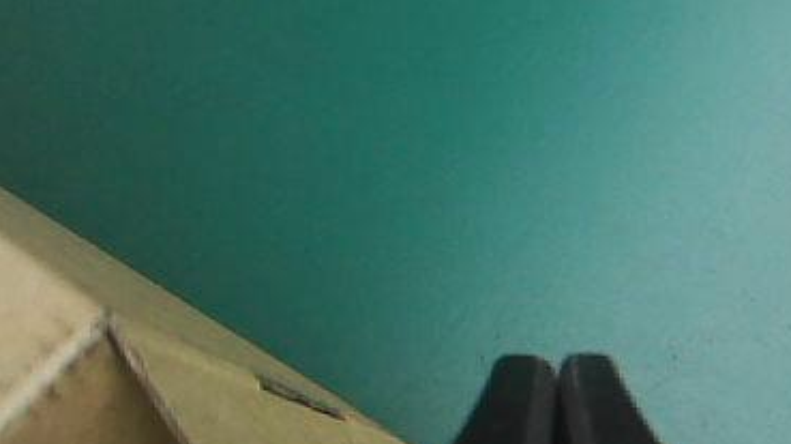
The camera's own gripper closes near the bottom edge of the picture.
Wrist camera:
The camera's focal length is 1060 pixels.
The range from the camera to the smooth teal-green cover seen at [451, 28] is 19.7 inches.
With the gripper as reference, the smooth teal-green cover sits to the left.
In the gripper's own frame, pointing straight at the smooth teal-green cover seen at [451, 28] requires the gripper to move down.
